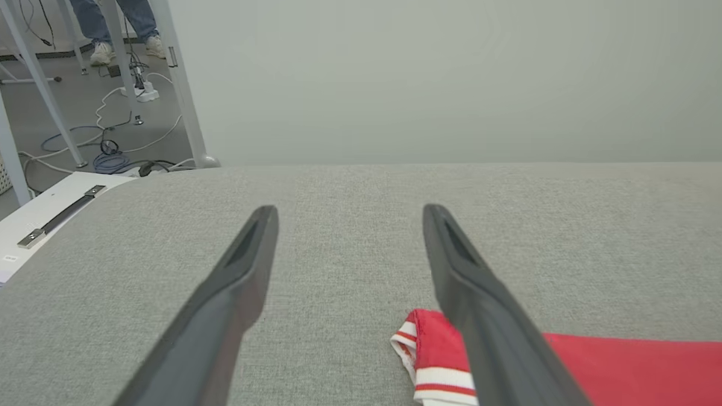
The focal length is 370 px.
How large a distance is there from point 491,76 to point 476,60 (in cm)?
3.9

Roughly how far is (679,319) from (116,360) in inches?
15.70

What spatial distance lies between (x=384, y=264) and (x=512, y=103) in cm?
49.3

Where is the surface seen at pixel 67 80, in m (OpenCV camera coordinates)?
(-1.825, -0.764, 2.077)

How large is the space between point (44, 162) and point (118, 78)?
3.376 ft

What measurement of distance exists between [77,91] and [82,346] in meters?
2.26

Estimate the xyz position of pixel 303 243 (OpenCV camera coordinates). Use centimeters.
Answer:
(-5.2, 3.7, 33.1)

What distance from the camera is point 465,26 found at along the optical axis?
0.58 meters

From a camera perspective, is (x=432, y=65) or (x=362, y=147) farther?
(x=362, y=147)

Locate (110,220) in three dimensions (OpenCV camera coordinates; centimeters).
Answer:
(-27.5, 2.0, 37.9)

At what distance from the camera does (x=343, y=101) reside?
660mm

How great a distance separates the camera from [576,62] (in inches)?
24.49

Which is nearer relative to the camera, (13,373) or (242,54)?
(13,373)

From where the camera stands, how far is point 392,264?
310 millimetres

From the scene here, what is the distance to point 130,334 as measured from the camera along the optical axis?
0.844 feet

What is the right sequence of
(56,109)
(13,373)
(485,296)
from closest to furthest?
(485,296) < (13,373) < (56,109)

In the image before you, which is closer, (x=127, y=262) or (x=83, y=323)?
(x=83, y=323)

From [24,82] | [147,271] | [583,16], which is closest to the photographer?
[147,271]

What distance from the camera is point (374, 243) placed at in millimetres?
330

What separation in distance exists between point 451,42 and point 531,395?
2.060ft

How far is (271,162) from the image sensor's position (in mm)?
739

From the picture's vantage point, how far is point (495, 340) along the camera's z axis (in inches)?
2.70

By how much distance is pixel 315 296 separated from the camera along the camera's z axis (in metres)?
0.28
